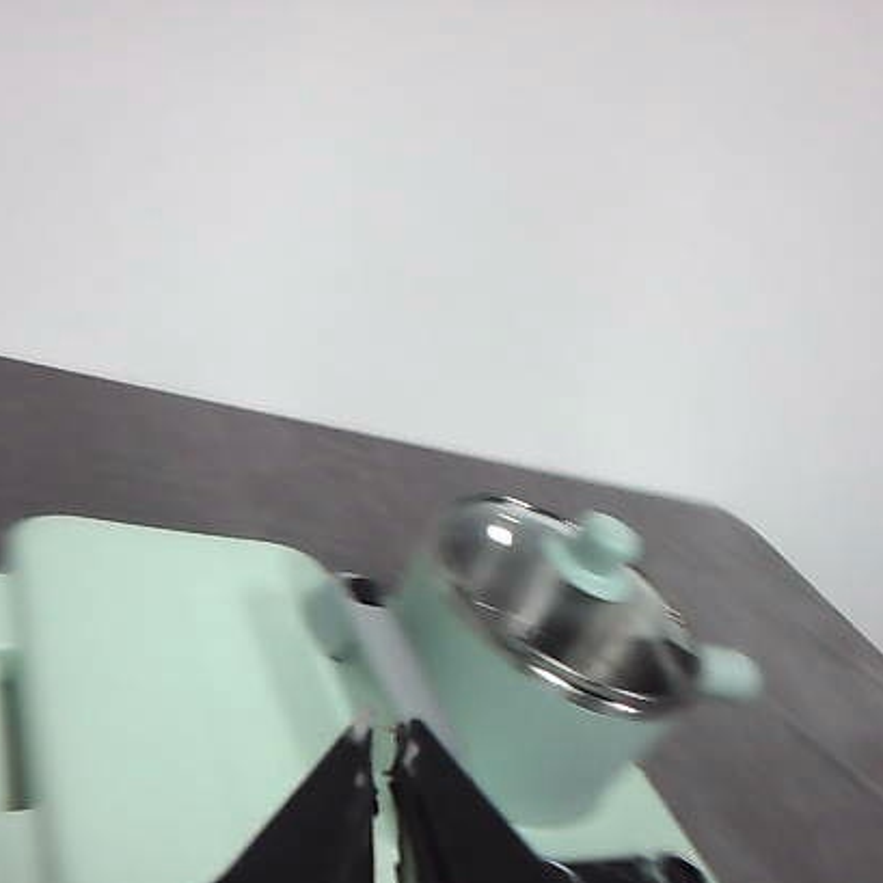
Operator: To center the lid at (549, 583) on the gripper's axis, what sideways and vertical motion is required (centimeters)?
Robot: right: 8.0 cm; down: 12.9 cm
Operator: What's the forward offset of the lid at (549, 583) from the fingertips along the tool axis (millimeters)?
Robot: 339 mm
